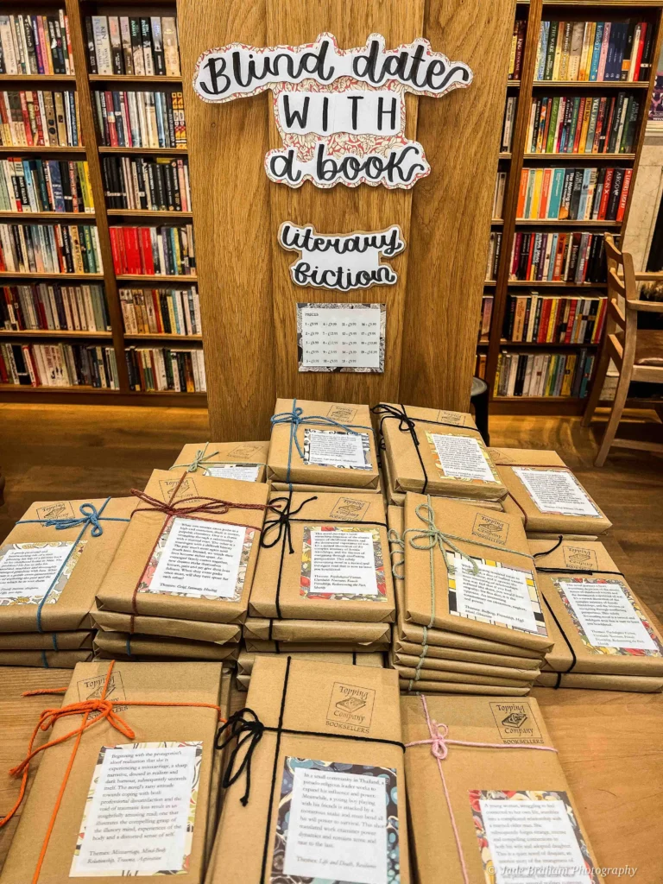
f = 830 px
**Question:** Determine whether the black string tie at (244,737) is narrower than 76 millimeters.
(A) No (B) Yes
**Answer:** B

**Question:** The printed description card at (140,810) less wide than 69 millimeters?
(A) No (B) Yes
**Answer:** A

**Question:** Tell me how far it is between the black string tie at (244,737) and the printed description card at (140,810).
(A) 254 millimeters (B) 163 millimeters (C) 394 millimeters (D) 105 millimeters
**Answer:** D

